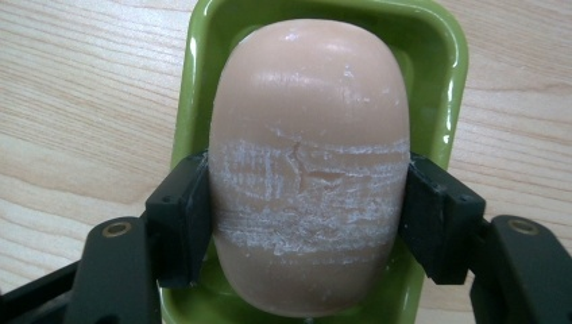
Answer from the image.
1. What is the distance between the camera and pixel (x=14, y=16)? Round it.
Roughly 13 cm.
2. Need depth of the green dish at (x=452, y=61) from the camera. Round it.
Roughly 10 cm.
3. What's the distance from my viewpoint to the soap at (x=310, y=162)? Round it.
Roughly 7 cm.
